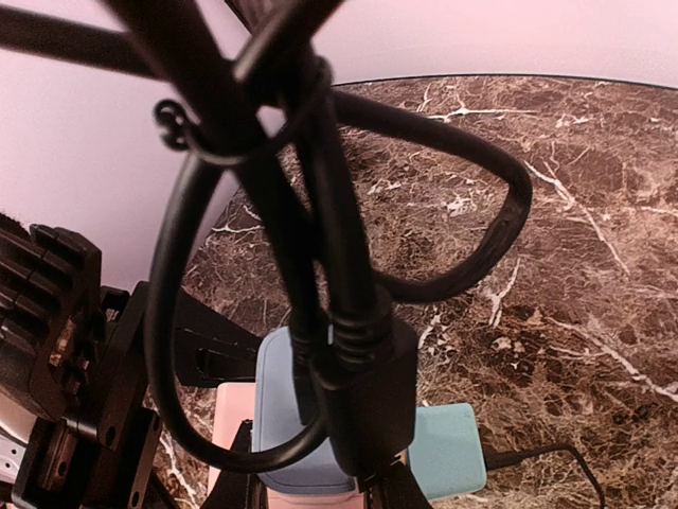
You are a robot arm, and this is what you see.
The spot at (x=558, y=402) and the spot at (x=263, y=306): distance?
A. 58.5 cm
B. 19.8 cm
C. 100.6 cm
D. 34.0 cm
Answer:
D. 34.0 cm
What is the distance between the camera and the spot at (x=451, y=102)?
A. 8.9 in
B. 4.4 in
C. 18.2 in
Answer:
C. 18.2 in
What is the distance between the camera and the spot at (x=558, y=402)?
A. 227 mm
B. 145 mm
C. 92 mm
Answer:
A. 227 mm
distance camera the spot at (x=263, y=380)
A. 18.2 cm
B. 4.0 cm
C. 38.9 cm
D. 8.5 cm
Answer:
D. 8.5 cm
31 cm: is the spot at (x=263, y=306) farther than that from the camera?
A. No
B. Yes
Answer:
B. Yes
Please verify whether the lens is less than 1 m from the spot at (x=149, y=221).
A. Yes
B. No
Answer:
A. Yes
